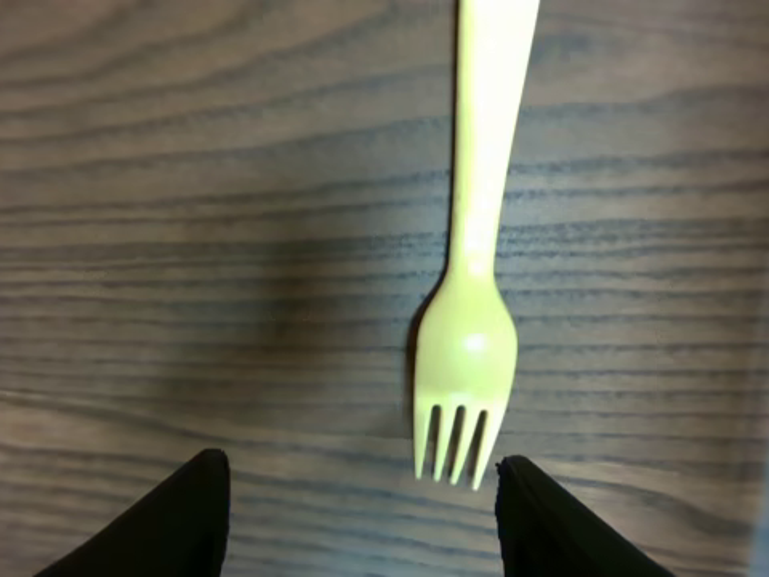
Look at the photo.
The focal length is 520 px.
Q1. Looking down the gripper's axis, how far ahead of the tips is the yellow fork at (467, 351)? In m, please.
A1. Close to 0.047 meters.

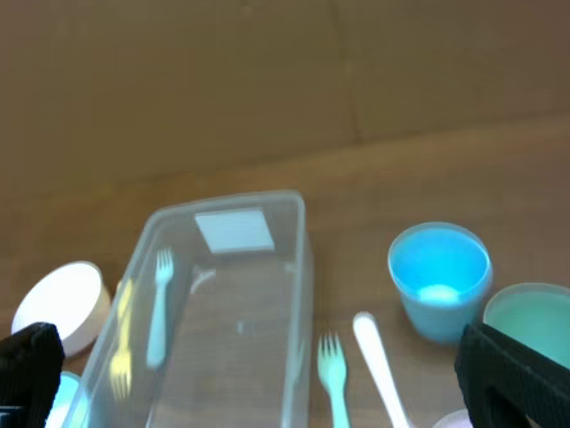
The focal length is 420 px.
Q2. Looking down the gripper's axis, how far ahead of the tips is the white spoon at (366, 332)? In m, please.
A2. Close to 0.238 meters.

